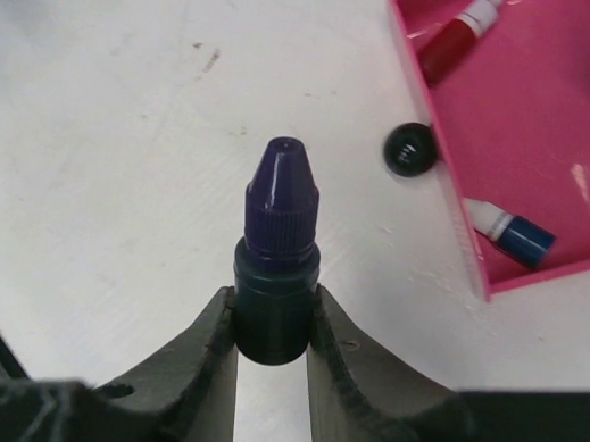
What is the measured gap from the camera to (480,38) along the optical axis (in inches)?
11.47

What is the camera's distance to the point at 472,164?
0.284 metres

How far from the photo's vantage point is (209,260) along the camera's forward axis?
0.308m

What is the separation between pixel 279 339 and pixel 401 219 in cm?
18.5

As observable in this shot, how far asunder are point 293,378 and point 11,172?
24.5cm

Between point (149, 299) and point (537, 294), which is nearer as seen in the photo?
point (537, 294)

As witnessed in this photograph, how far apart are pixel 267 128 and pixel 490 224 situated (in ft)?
0.478

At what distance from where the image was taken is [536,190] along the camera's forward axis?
27.4cm

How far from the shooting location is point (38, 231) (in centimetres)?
33.2

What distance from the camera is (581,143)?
0.273 metres

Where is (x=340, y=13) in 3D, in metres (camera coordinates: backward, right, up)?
(-0.321, 0.029, 0.134)

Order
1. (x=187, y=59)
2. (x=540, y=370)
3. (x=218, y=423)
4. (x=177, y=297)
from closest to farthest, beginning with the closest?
(x=218, y=423) < (x=540, y=370) < (x=177, y=297) < (x=187, y=59)

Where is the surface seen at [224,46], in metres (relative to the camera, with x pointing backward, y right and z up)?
(-0.331, -0.048, 0.117)

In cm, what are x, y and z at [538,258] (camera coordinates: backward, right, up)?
(-24.9, 12.2, -1.9)

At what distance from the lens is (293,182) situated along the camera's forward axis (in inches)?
4.02

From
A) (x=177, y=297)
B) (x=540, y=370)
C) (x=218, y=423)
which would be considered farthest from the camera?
(x=177, y=297)

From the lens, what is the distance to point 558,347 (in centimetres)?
26.7

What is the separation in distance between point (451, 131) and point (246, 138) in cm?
12.6

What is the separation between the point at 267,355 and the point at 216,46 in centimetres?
26.1

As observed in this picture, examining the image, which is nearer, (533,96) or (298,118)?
(533,96)

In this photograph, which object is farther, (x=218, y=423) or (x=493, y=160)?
(x=493, y=160)

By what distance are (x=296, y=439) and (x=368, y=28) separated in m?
0.255

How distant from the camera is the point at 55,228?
0.330 meters
